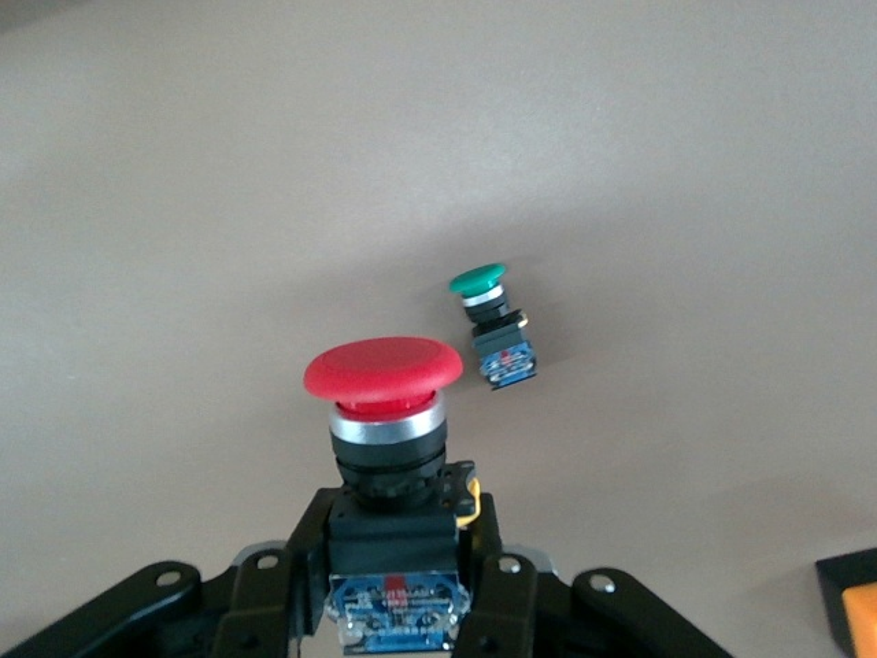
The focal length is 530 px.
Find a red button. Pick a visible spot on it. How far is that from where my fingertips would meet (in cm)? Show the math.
Where the fingertips would meet: at (407, 524), depth ≈ 16.4 cm
Red button: at (376, 376), depth ≈ 12.3 cm
Ahead = object depth - fingertip depth = 12.3 - 16.4 = -4.1 cm
Right of the fingertips ≈ -0.4 cm
Down from the fingertips ≈ -4.9 cm
Distance = sqrt(ahead^2 + right^2 + down^2) = sqrt((-4.1)^2 + (-0.4)^2 + (-4.9)^2) = 6.4 cm
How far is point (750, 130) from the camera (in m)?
0.335
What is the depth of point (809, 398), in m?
0.372
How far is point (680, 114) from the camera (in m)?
0.336
